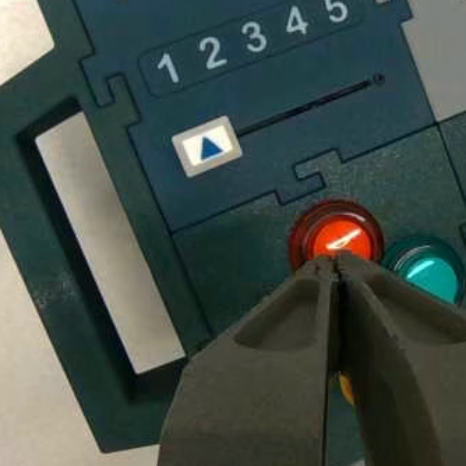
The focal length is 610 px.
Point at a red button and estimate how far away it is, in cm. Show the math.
Pixel: (338, 229)
Endpoints: (290, 237), (379, 228)
Apparent size = sqrt((379 - 290)^2 + (237 - 228)^2) = 89 px
Actual size: about 3.1 cm
Depth = focal length * actual size / apparent size = 610 * 3.1 / 89 = 21.2 cm
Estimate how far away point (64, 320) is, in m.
0.192
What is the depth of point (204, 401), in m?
0.073
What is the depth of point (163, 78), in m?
0.196
